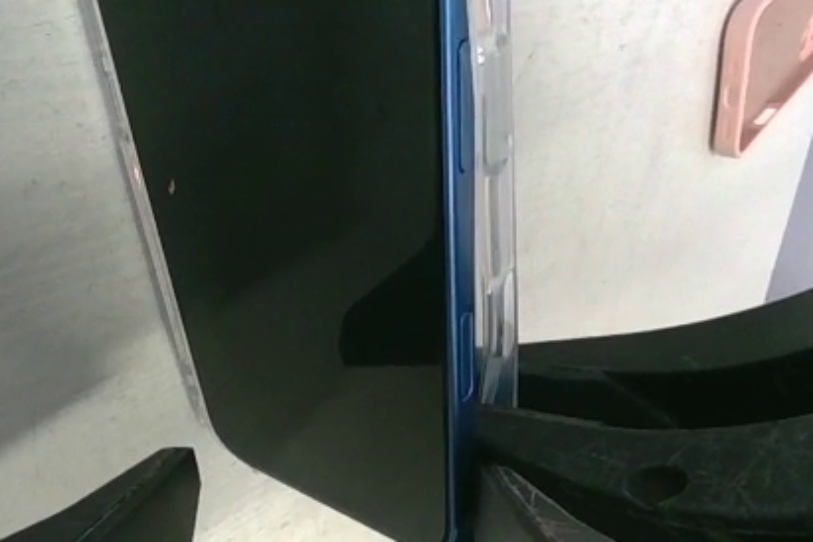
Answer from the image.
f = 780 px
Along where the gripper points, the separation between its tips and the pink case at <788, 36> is 30.2 cm.
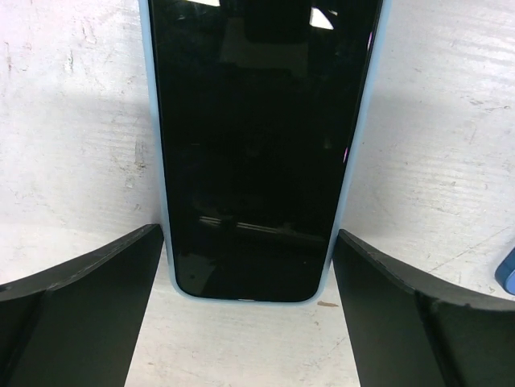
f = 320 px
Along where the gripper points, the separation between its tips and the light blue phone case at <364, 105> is 1.6 cm.
